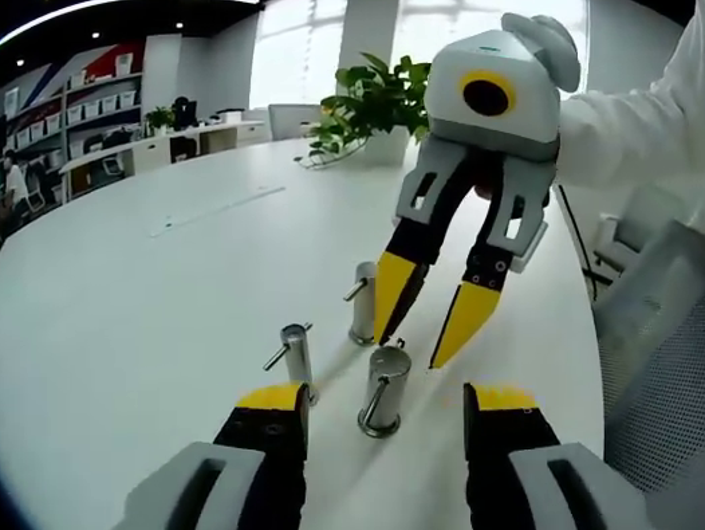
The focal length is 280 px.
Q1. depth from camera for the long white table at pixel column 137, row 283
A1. I'd say 25.9 centimetres.

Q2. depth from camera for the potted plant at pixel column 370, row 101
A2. I'd say 73.4 centimetres.

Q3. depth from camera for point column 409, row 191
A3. I'd say 16.1 centimetres.

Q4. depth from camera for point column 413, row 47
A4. I'd say 203.4 centimetres.

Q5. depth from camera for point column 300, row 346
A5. I'd say 14.1 centimetres.

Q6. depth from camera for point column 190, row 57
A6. I'd say 355.1 centimetres.

